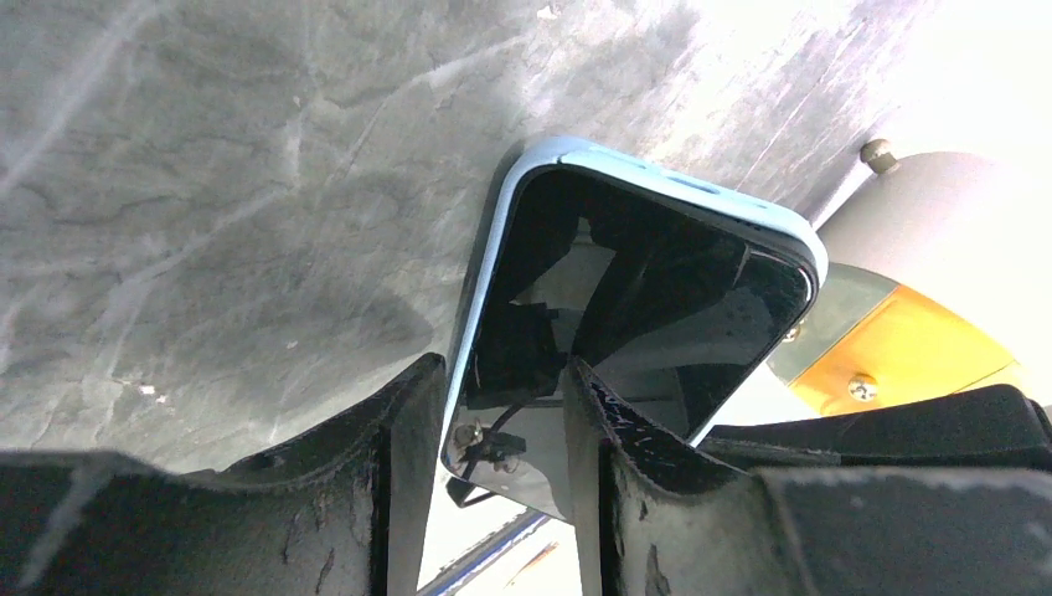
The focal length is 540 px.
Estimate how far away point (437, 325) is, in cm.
15.2
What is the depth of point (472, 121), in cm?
10.7
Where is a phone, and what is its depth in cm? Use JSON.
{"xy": [651, 273], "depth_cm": 13.4}
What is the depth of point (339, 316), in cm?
11.8
